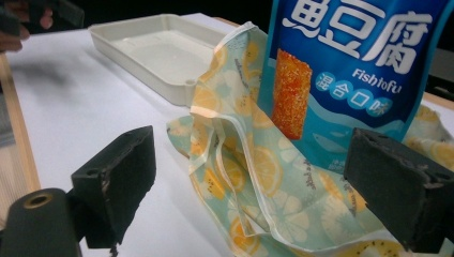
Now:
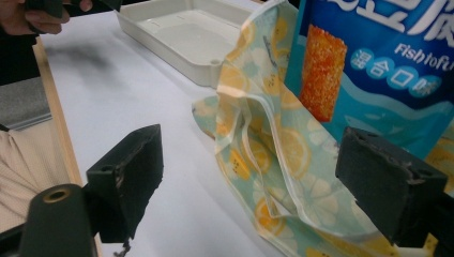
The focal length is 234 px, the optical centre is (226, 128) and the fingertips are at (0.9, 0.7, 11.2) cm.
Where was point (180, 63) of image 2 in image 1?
[155, 83]
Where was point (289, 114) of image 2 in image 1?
[261, 132]
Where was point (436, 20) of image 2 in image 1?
[384, 49]
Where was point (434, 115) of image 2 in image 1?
[389, 132]
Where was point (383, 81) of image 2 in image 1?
[345, 102]
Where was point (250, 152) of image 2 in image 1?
[223, 171]
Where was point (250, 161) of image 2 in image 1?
[224, 180]
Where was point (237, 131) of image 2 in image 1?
[211, 150]
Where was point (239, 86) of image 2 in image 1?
[212, 106]
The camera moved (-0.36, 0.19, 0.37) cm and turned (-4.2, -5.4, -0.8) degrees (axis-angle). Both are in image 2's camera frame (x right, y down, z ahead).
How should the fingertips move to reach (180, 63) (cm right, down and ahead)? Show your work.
In image 1: (155, 83)
Lens distortion: small
Corrected for the turn = (155, 83) rotated by (4.2, 5.4, 0.8) degrees = (178, 65)
Disparity in x = 178 - 180 = -2 px, too small to triangulate
Estimated depth ≈ 33.7 cm
Right of the camera = (x - centre x) · depth / focal length = (180 - 226) · 33.7 / 234 = -6.6 cm
Down from the camera = (y - centre y) · depth / focal length = (63 - 128) · 33.7 / 234 = -9.4 cm
Offset = (right, down, depth) - fingertips = (-6.6, -9.4, 33.7) - (0.9, 0.7, 11.2) = (-7.5, -10.1, 22.5) cm
If I closed now, would that point be between the fingertips? no
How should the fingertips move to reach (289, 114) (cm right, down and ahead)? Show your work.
In image 1: (261, 132)
Lens distortion: small
Corrected for the turn = (261, 132) rotated by (4.2, 5.4, 0.8) degrees = (284, 115)
Disparity in x = 284 - 289 = -5 px, too small to triangulate
Estimated depth ≈ 20.3 cm
Right of the camera = (x - centre x) · depth / focal length = (289 - 226) · 20.3 / 234 = 5.5 cm
Down from the camera = (y - centre y) · depth / focal length = (114 - 128) · 20.3 / 234 = -1.2 cm
Offset = (right, down, depth) - fingertips = (5.5, -1.2, 20.3) - (0.9, 0.7, 11.2) = (4.6, -1.9, 9.1) cm
If I closed now, would that point be between the fingertips? no
